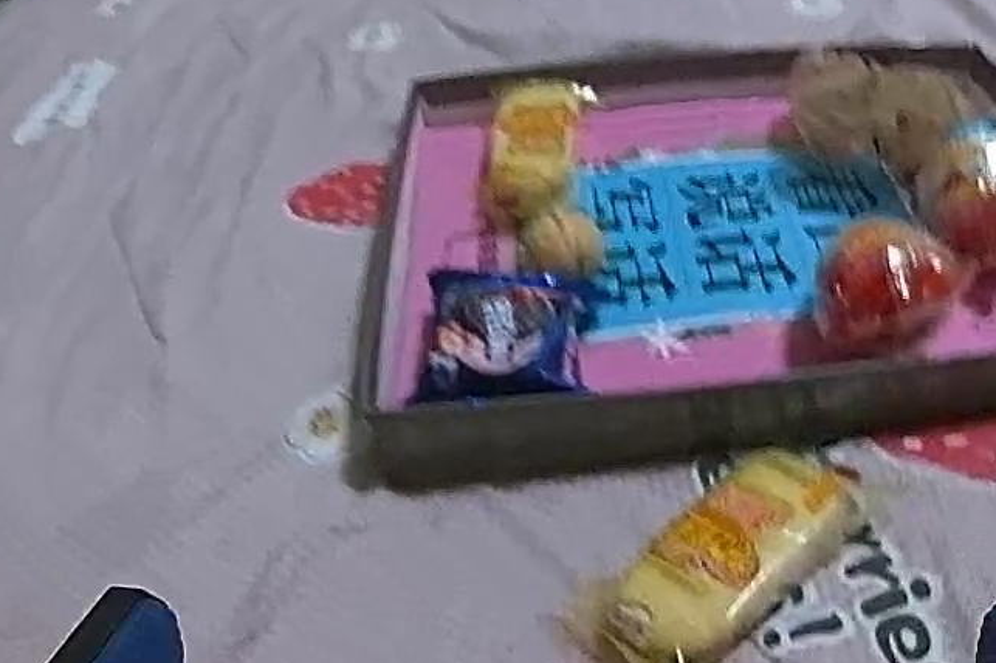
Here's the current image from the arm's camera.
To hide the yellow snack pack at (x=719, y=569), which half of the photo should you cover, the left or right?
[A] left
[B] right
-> [B]
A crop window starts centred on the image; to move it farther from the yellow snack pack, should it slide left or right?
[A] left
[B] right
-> [A]
